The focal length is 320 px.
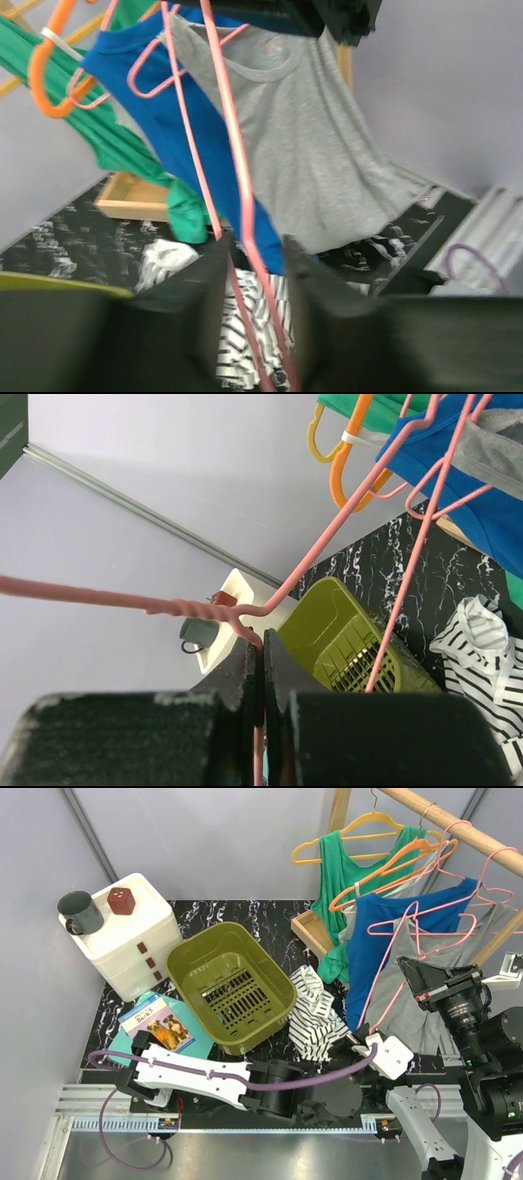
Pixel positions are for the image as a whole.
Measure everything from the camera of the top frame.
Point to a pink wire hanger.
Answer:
(236, 163)

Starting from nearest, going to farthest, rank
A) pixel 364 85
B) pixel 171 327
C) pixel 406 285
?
pixel 171 327
pixel 406 285
pixel 364 85

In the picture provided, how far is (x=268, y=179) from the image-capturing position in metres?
0.50

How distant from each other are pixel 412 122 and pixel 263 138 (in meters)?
0.32

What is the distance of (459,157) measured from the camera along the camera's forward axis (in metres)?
0.58

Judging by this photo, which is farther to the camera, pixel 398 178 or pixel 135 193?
pixel 135 193

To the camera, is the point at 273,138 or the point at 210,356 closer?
the point at 210,356

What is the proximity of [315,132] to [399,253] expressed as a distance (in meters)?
0.25

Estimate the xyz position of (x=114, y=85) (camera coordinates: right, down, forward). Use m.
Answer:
(-0.180, -0.139, 0.386)

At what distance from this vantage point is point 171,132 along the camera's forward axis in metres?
0.45

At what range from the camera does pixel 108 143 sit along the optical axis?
59.3 centimetres

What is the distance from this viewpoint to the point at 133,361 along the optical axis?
37mm

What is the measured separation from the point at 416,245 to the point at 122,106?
0.50 m

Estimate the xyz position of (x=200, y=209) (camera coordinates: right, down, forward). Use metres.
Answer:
(-0.119, 0.020, 0.615)

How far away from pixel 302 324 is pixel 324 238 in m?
0.45

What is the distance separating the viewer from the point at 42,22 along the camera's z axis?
479 mm

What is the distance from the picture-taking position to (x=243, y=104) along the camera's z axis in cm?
41.9

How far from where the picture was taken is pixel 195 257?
572mm
